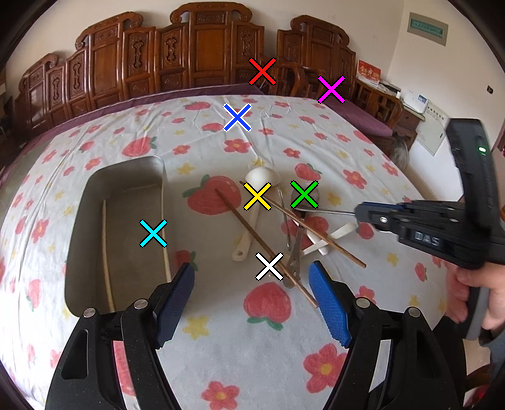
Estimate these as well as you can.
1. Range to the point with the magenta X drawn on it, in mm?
1199 mm
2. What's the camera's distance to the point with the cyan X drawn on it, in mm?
223 mm
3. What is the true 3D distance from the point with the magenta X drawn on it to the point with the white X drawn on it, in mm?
1554 mm
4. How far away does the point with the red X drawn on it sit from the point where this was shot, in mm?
994 mm
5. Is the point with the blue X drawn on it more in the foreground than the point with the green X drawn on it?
no
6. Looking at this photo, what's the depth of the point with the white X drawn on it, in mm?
216 mm
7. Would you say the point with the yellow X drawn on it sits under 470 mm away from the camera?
yes
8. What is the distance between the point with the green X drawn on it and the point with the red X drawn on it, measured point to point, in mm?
1139 mm
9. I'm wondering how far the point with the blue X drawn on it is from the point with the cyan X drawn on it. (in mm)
367 mm
